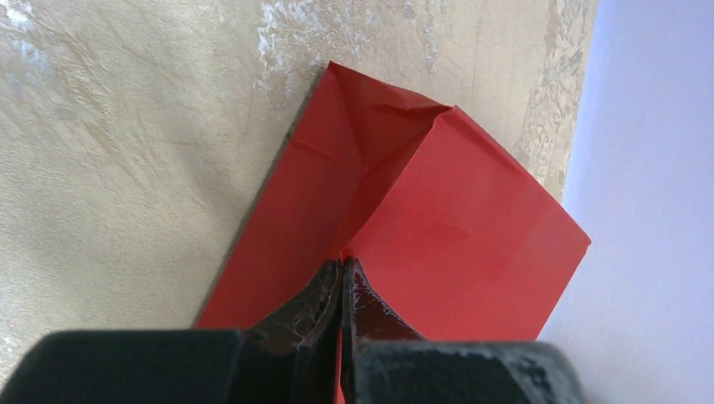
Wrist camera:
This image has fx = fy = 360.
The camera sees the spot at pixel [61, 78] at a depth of 0.12m.
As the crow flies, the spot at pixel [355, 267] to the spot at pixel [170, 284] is 0.10m.
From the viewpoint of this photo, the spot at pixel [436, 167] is 0.17m away.
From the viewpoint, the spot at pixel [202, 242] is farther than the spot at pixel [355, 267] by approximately 0.04m.
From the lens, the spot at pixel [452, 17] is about 0.22m away.
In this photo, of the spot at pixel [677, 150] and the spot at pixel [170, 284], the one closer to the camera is the spot at pixel [170, 284].
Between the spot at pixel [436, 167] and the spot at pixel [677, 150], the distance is 0.32m.
